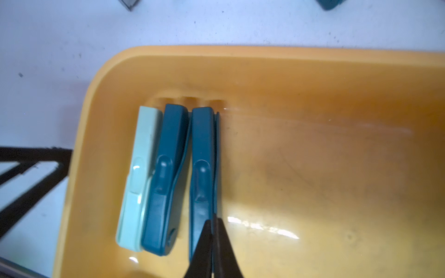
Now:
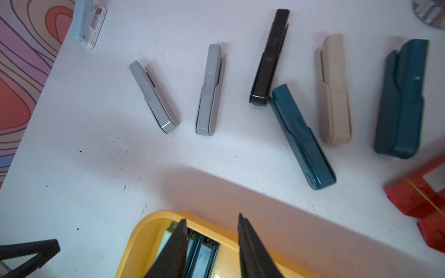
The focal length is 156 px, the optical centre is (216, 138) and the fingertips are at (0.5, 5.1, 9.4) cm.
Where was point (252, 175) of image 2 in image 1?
[249, 26]
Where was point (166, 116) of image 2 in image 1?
out of view
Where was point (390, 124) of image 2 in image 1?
out of view
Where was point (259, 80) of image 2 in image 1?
out of view
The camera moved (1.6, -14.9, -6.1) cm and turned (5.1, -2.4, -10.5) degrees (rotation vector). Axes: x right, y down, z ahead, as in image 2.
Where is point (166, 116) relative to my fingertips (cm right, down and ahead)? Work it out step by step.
In image 1: out of view, so can't triangulate
Estimated depth ≈ 26.5 cm
Right of the camera ≈ -8.4 cm
Down from the camera ≈ -3.5 cm
From the fingertips = (right, down, depth) - fingertips = (-8.4, -3.5, 26.5) - (0.5, 5.1, 9.4) = (-8.9, -8.6, 17.1) cm
Would the fingertips close on that exact spot? no
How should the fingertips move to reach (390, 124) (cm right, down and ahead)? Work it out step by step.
In image 1: out of view, so can't triangulate
Estimated depth ≈ 19.3 cm
Right of the camera ≈ 21.6 cm
Down from the camera ≈ -1.6 cm
From the fingertips = (right, down, depth) - fingertips = (21.6, -1.6, 19.3) - (0.5, 5.1, 9.4) = (21.1, -6.7, 9.9) cm
Would the fingertips close on that exact spot? no
